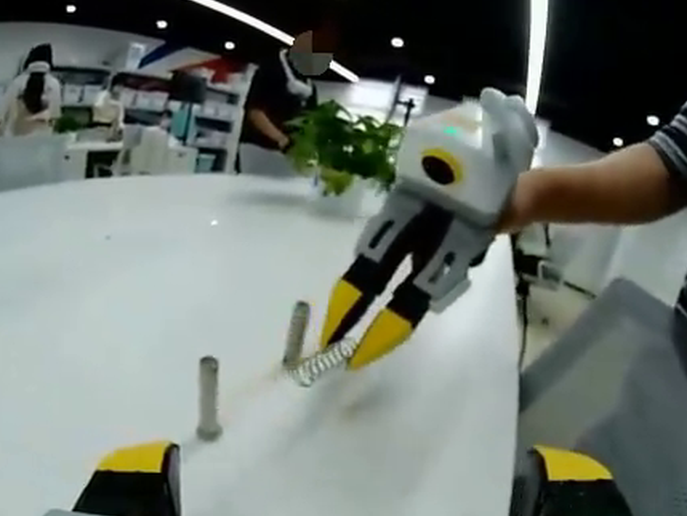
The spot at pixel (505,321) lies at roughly 0.493 metres from the camera.
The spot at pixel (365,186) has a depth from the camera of 0.957 metres.
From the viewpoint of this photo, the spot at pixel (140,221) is 0.557 metres away.
